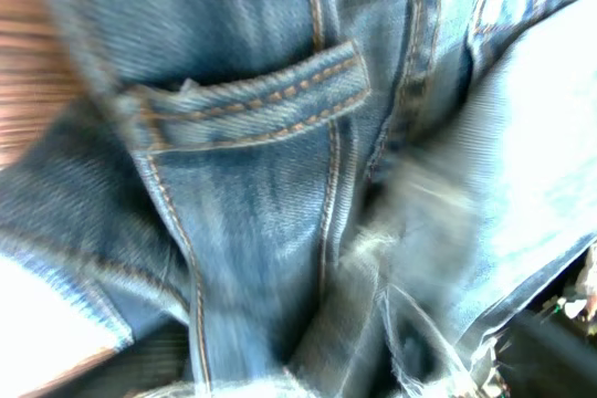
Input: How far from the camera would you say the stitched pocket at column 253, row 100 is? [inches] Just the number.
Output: 3.7
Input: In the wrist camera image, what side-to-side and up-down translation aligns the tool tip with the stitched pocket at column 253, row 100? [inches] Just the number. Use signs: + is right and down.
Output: [-1.0, -2.1]
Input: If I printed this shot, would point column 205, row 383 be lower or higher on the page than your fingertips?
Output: lower
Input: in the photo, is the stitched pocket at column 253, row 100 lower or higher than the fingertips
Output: higher
